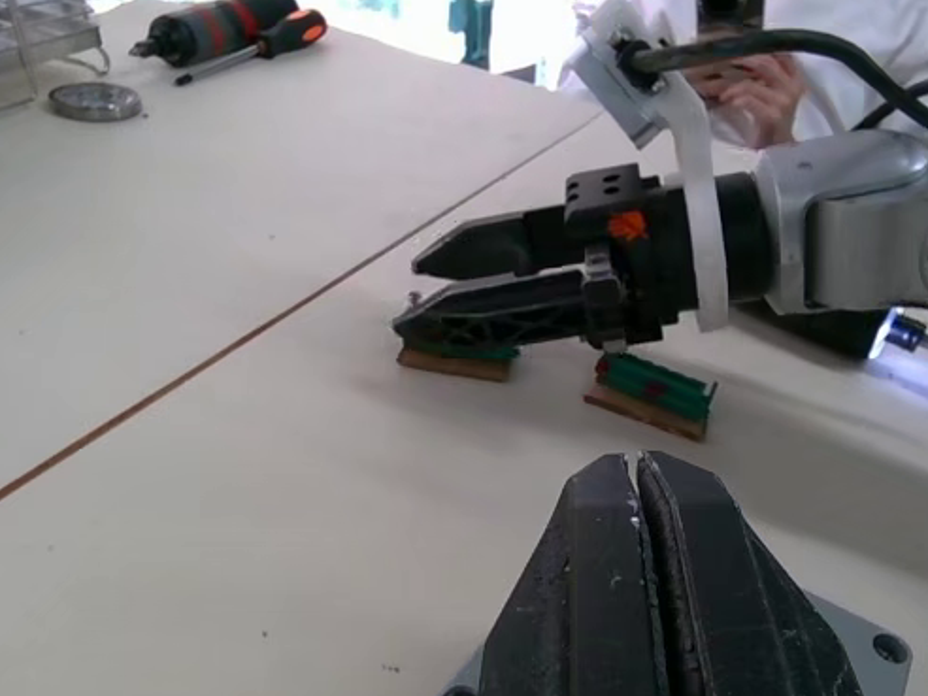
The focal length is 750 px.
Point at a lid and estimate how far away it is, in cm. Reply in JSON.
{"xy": [872, 670], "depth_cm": 14.4}
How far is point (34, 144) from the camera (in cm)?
37.8
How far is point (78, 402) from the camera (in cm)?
24.5
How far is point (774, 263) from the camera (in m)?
0.267
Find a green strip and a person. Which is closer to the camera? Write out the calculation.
Green strip: at (653, 389), depth ≈ 29.5 cm
Person: at (883, 27), depth ≈ 85.5 cm
Comparison: 29.5 < 85.5
Closer: green strip
